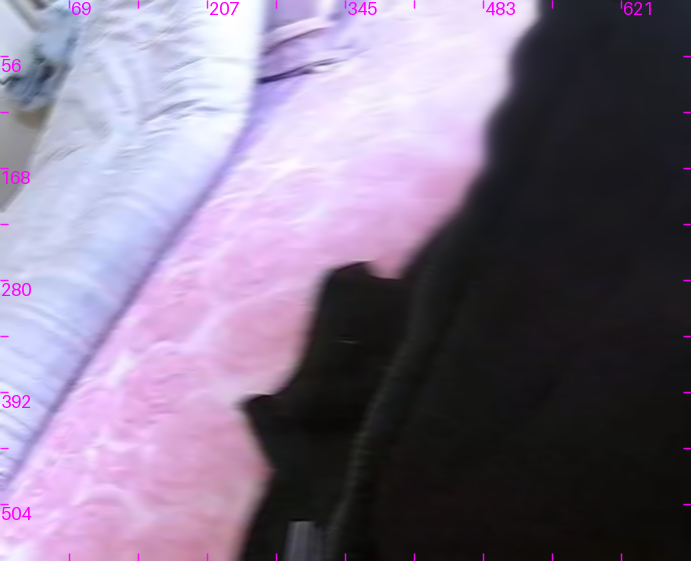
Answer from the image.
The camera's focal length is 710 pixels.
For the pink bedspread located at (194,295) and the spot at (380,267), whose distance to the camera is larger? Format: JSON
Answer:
{"result": "pink bedspread located at (194,295)"}
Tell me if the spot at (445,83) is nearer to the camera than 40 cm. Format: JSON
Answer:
{"result": false}
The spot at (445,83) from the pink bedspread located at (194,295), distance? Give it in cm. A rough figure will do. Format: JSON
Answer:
{"result_cm": 42}
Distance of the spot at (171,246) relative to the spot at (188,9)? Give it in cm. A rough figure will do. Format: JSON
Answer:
{"result_cm": 43}
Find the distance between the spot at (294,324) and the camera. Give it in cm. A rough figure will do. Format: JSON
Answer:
{"result_cm": 70}
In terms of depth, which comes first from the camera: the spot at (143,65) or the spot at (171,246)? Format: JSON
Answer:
{"result": "spot at (171,246)"}
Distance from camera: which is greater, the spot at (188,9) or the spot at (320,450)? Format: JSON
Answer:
{"result": "spot at (188,9)"}
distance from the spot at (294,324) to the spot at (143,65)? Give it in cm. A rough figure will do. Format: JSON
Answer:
{"result_cm": 71}
